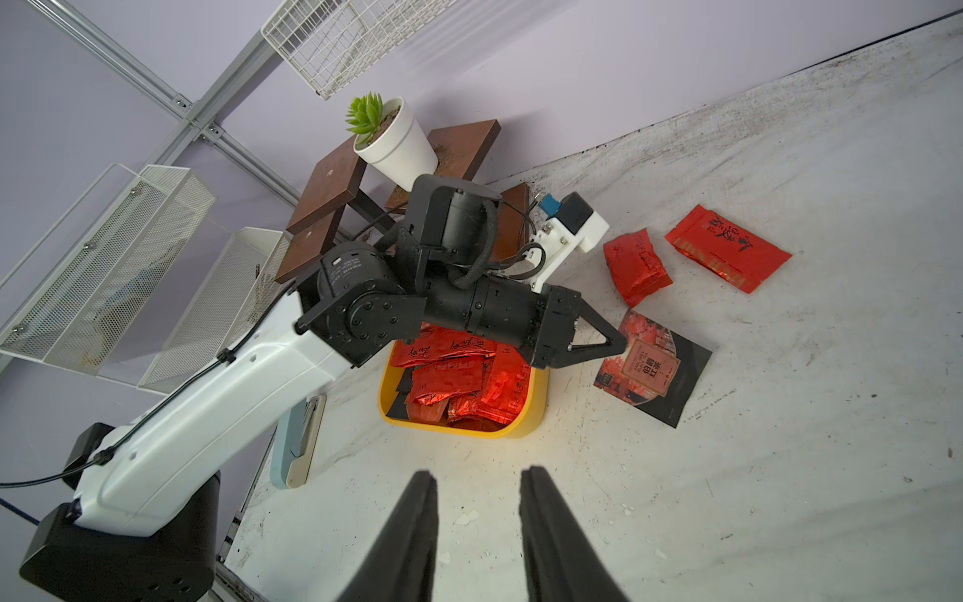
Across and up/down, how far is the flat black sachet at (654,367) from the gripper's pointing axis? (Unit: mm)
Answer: 172 mm to the right, 120 mm down
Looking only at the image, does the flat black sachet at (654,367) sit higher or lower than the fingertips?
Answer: higher
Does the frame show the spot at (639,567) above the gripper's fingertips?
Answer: no
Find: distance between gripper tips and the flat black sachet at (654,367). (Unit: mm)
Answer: 293 mm
